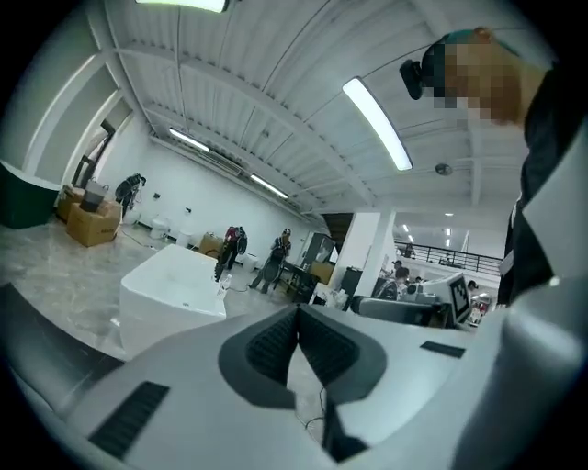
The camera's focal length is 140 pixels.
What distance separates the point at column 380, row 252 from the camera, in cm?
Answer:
223.7 centimeters, roughly.
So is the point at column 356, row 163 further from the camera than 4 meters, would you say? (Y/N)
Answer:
N.
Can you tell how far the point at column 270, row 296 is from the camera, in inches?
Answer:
119.7 inches.
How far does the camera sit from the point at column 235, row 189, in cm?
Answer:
Its depth is about 426.0 centimeters.
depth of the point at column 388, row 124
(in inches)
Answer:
The point at column 388, row 124 sits about 39.0 inches away.
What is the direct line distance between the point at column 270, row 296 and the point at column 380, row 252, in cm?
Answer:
Roughly 250.6 centimeters.
